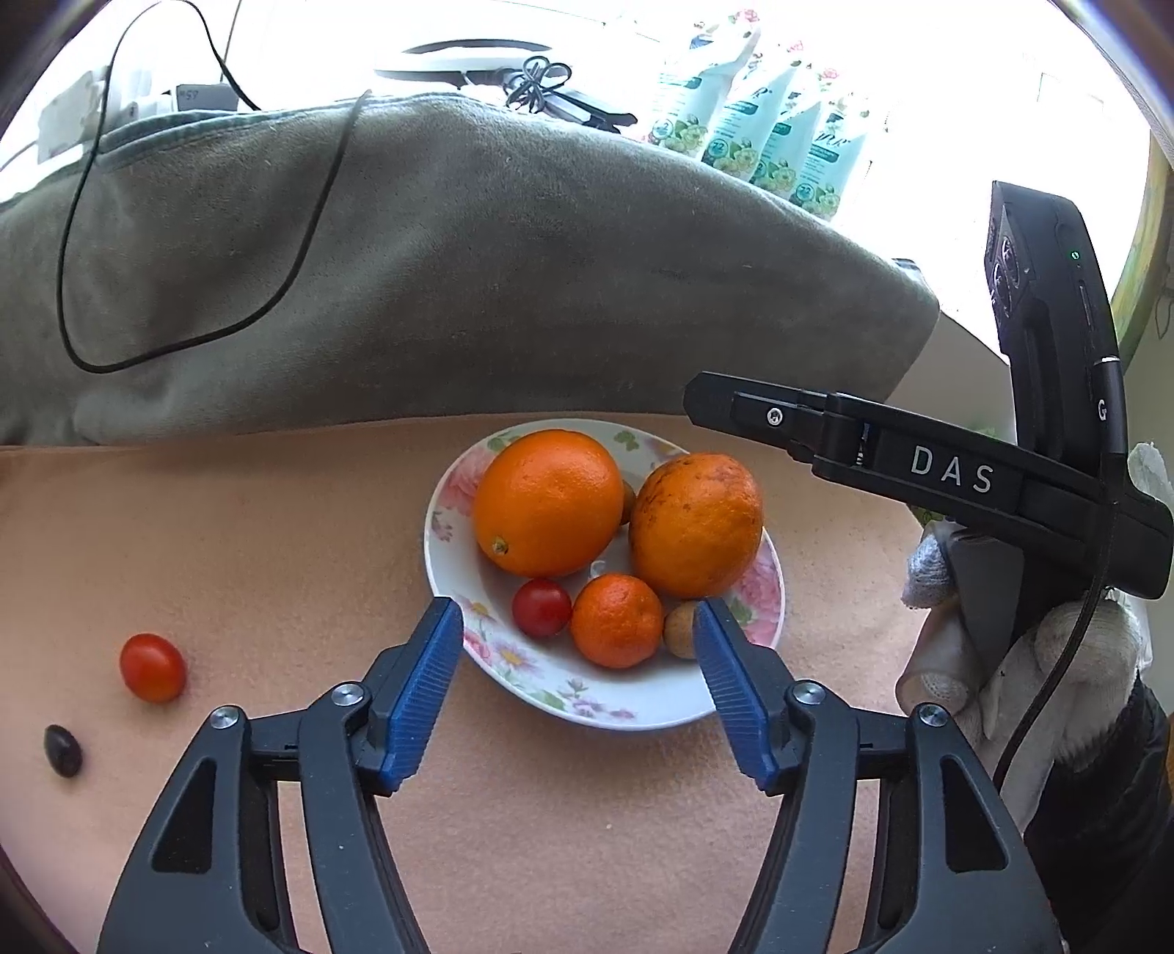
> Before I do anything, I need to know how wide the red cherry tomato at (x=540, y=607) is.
~25 millimeters.
